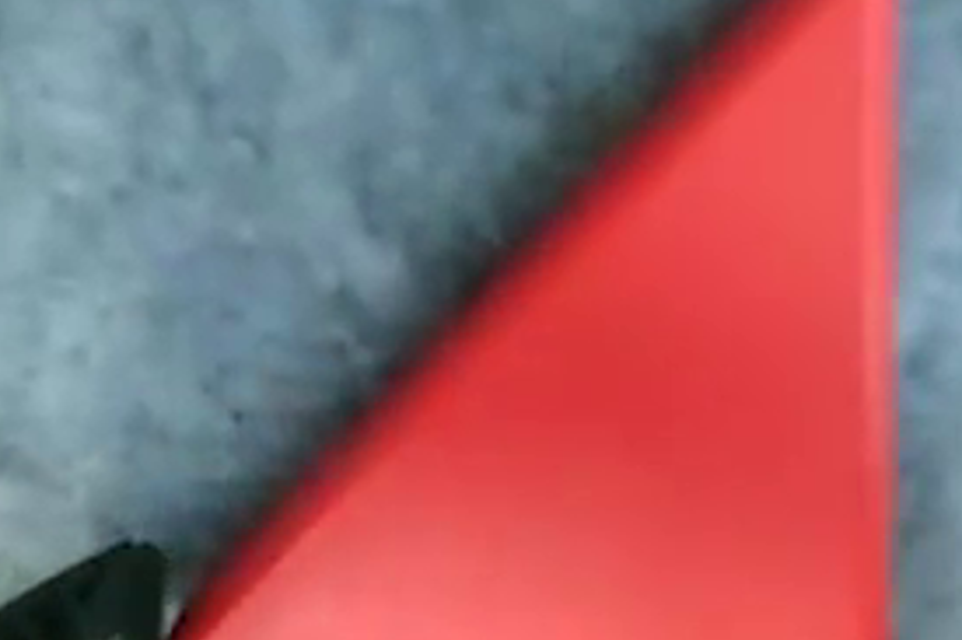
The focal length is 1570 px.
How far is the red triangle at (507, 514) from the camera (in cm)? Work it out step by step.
Physical size ≈ 3.7 cm
Opposite edges: (276, 511), (888, 520)
Size in pixels = √((888 − 276)² + (520 − 511)²) = 612 px
Depth = focal length × physical size ÷ size in pixels = 1570 × 3.7 ÷ 612 = 9.5 cm
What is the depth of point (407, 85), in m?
0.092
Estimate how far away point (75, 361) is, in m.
0.106
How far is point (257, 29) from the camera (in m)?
0.093
